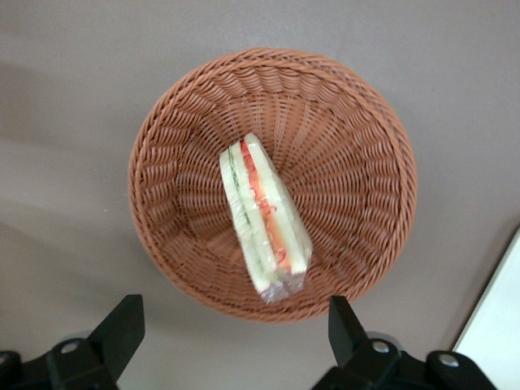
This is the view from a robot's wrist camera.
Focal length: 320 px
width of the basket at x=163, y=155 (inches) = 11
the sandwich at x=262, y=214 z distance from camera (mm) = 284
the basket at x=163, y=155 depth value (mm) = 333
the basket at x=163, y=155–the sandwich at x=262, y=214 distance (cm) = 13
